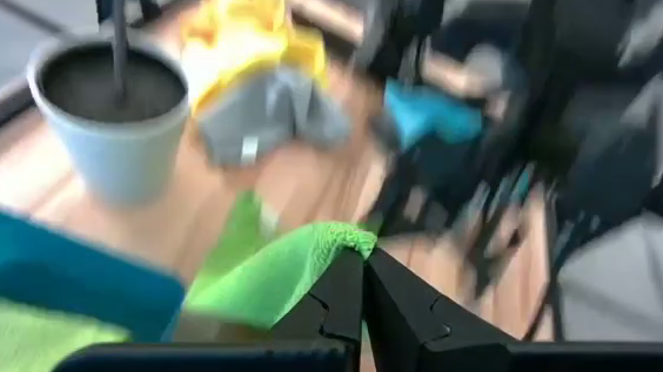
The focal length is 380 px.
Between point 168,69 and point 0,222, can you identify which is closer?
point 0,222

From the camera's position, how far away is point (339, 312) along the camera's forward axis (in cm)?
6.6

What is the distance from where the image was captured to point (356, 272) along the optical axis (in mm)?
85

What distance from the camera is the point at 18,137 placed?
430 mm

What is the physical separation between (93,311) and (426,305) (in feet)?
1.263

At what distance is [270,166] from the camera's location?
53.0 cm

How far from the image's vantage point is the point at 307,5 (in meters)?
0.817

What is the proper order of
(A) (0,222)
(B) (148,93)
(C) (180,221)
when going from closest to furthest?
(A) (0,222), (B) (148,93), (C) (180,221)

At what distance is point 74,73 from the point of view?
0.359 metres

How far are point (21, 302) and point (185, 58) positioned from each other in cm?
38.3

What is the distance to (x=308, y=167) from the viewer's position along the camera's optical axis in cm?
55.2

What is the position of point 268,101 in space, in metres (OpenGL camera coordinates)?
(-0.091, 0.122, -0.557)

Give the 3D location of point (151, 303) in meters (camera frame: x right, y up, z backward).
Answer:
(-0.177, -0.115, -0.368)

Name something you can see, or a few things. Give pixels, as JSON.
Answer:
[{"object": "green towel", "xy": [349, 234]}]

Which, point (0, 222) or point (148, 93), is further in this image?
point (148, 93)

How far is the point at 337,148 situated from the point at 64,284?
0.388 metres

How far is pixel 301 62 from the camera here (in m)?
0.610

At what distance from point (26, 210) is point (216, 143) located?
0.212 m
